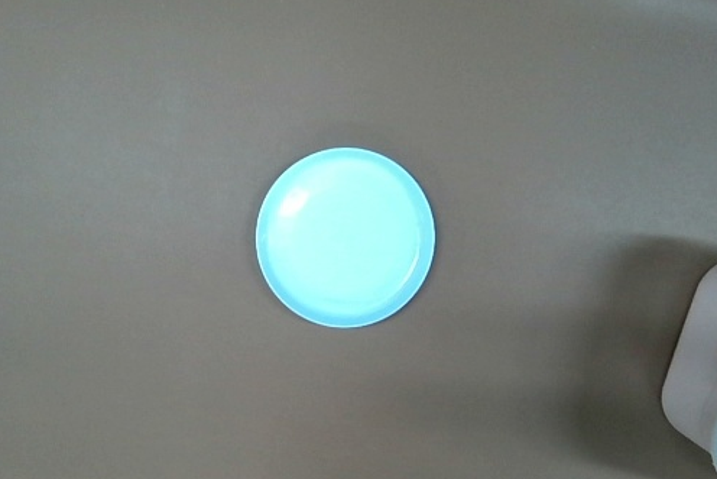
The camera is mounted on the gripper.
Query: is the light blue plate over 10 cm wide
Result: Yep.
Query: What distance is the light blue plate from the camera at?
Result: About 59.2 cm.
